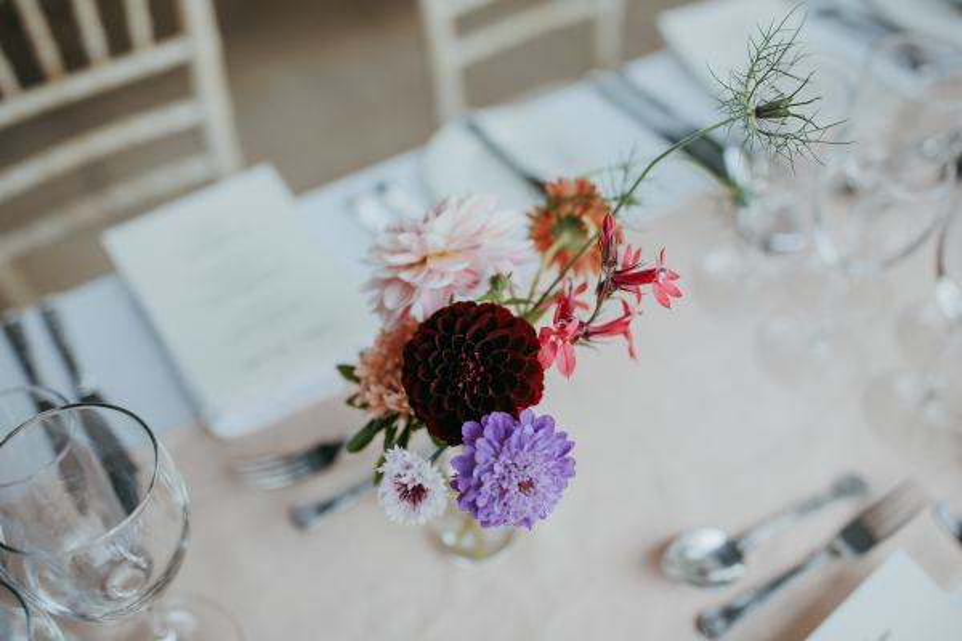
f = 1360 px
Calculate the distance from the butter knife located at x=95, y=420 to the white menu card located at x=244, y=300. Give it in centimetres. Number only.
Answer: 26.1
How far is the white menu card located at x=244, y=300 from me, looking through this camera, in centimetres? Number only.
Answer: 107.4
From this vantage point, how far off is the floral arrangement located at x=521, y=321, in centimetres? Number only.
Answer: 73.3
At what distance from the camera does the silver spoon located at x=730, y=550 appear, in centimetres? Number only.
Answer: 93.4
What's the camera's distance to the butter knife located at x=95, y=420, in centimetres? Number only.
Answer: 82.9
